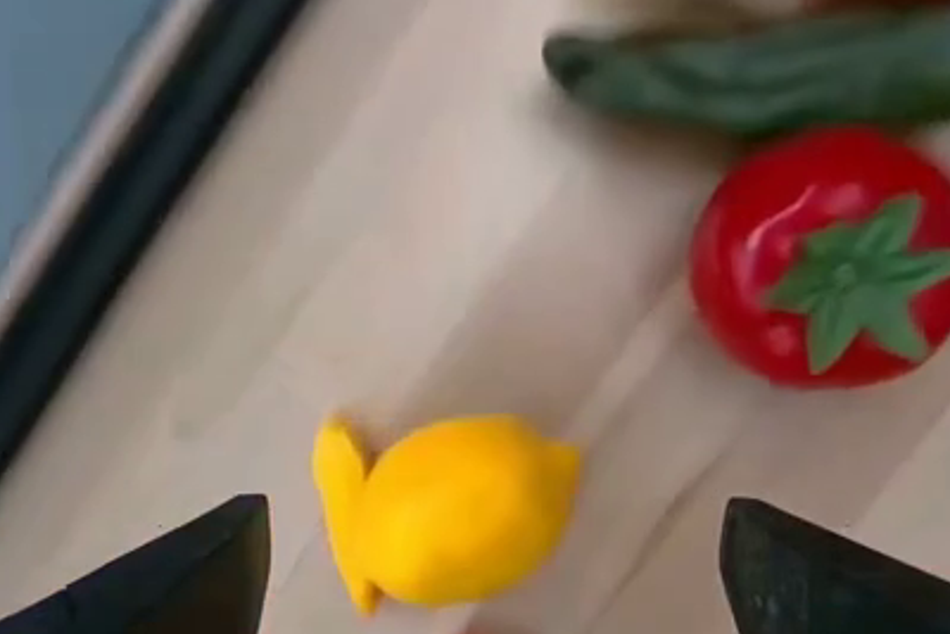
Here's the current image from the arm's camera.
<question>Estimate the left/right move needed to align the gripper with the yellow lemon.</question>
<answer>left: 8 mm</answer>
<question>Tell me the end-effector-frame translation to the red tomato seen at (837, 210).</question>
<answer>right: 86 mm, up: 34 mm, forward: 92 mm</answer>
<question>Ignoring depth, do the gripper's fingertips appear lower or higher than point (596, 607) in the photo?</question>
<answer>higher</answer>
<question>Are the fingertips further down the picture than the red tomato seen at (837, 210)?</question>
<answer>yes</answer>
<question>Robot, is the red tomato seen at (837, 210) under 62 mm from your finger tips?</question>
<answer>no</answer>
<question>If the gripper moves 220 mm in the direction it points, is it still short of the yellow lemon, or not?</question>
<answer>no</answer>
